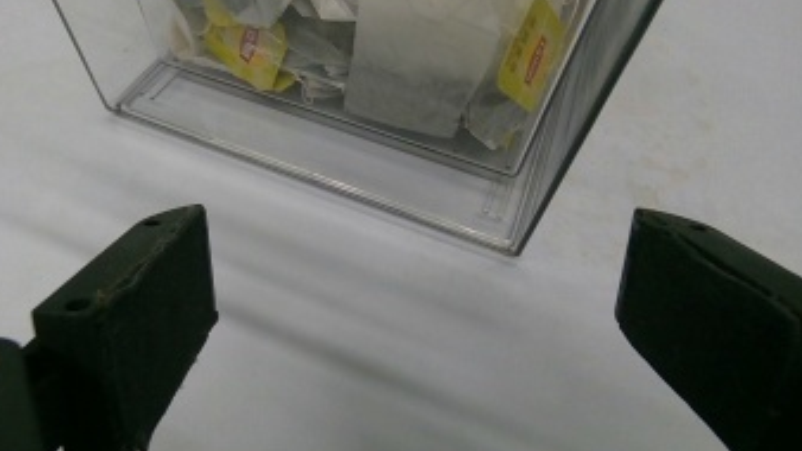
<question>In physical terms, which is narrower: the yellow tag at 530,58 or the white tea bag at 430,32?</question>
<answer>yellow tag</answer>
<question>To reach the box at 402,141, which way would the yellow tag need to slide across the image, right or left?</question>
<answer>left</answer>
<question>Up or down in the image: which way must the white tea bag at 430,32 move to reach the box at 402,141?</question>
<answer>down</answer>
